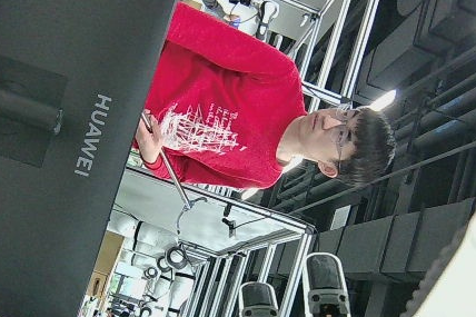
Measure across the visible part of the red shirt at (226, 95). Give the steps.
Real size ≈ 49.8 cm
Edge pixels: (190, 183), (250, 37)
Size in the image = sqrt((250 - 190)^2 + (183 - 37)^2) = 158 px
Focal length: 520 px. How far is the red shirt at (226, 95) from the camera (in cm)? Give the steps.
Distance from the camera = focal length * real size / size in the image = 520 * 49.8 / 158 = 163.9 cm
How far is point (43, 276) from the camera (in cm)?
67.2
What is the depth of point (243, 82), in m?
1.53
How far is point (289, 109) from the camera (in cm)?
156.4
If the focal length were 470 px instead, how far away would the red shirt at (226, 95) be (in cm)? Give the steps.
Distance from the camera = focal length * real size / size in the image = 470 * 49.8 / 158 = 148.1 cm
